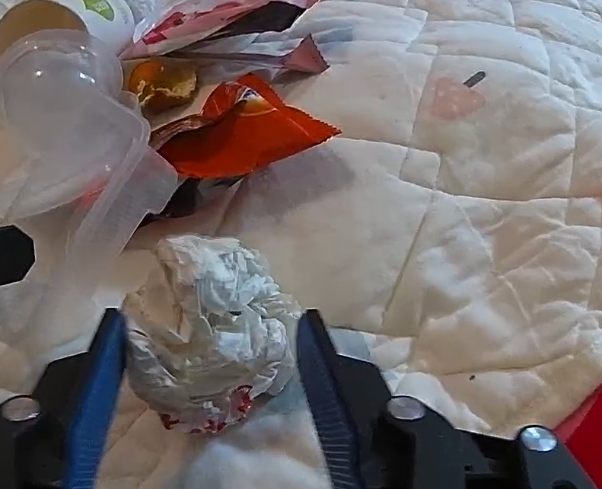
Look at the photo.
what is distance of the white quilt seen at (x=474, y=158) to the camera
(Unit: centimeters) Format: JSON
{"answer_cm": 18.8}
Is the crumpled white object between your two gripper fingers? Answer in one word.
Yes
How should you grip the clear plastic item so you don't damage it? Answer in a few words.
Gently, without squeezing hard
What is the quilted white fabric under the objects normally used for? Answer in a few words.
Covering a bed
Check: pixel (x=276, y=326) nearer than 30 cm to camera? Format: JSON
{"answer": true}
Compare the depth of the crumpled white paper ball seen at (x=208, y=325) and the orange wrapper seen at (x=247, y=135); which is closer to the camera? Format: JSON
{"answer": "crumpled white paper ball"}
